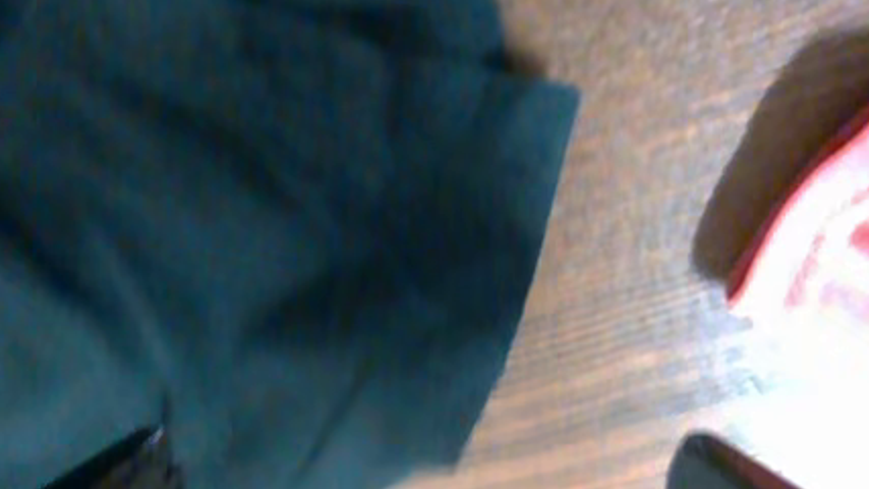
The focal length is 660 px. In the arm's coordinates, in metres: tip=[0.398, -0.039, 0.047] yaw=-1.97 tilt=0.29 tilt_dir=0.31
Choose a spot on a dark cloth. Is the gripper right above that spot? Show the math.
Dark cloth: at (171, 143)
Going straight down, the gripper lands at: (468, 329)
Offset right in the picture ≈ -0.068 m
Offset up in the picture ≈ 0.040 m
Picture right, in the arm's axes = (cos(yaw), sin(yaw)) = (cos(-1.97), sin(-1.97)) = (-0.389, -0.921)
Picture up, in the arm's axes = (-sin(yaw), cos(yaw)) = (0.921, -0.389)
Move = offset right × picture right + offset up × picture up = -0.068 × (-0.389, -0.921) + 0.040 × (0.921, -0.389) = (0.063, 0.047) m
Goal = tip + move = (0.398, -0.039) + (0.063, 0.047) = (0.461, 0.008) m
Distance to move = √(0.063² + 0.047²) = 0.079 m
Lined up (within 0.02 m)? 0.079 ≥ 0.02, so no
